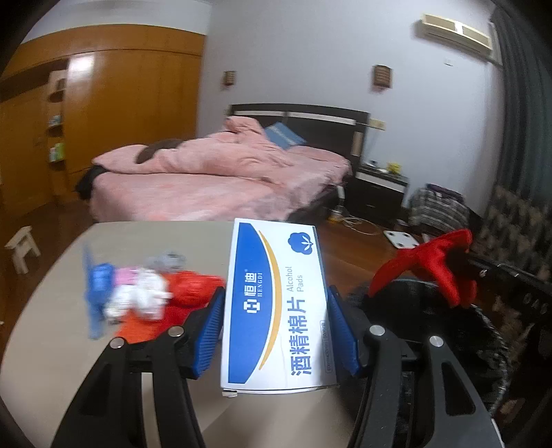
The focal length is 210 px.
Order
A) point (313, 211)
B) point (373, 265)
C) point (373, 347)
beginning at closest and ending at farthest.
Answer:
point (373, 347), point (373, 265), point (313, 211)

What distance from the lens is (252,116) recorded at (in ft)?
8.35

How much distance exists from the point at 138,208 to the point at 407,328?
90.0cm

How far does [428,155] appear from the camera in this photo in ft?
5.33

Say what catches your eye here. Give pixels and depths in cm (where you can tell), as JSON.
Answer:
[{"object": "box", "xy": [276, 310], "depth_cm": 9.6}, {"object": "red net ball", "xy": [193, 288]}, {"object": "desk", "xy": [155, 241], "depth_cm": 42.0}, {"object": "red cloth", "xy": [434, 265], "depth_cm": 12.6}, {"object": "blue wrapper", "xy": [97, 289], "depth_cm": 19.1}, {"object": "bin", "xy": [448, 327]}]

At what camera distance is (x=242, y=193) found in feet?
2.99

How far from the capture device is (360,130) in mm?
1906

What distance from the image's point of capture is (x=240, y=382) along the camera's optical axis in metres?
0.07

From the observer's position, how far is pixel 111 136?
81.41 inches

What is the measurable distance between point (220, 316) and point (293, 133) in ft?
7.94

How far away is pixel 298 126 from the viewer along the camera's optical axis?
225.4 cm

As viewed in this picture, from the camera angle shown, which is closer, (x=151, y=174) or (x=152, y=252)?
(x=152, y=252)

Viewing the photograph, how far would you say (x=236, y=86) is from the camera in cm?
258.6

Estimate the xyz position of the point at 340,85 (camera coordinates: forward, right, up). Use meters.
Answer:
(1.869, 0.697, 1.522)

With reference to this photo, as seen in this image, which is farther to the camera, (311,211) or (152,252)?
(311,211)

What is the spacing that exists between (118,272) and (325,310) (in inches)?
13.20

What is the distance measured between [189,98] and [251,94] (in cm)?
121.1

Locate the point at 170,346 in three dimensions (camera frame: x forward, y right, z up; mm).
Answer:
(61, -39, -44)
